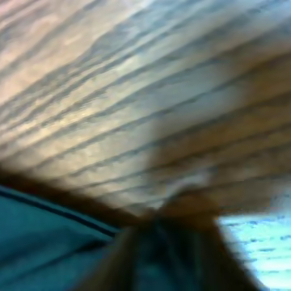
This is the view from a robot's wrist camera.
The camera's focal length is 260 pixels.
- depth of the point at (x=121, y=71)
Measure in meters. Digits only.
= 0.099
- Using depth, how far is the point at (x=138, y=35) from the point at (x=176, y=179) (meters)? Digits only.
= 0.056
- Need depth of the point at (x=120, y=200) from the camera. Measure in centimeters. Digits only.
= 11.8
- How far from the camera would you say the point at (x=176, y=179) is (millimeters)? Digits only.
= 104
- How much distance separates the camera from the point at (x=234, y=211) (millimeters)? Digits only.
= 99
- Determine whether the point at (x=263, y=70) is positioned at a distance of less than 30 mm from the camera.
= no
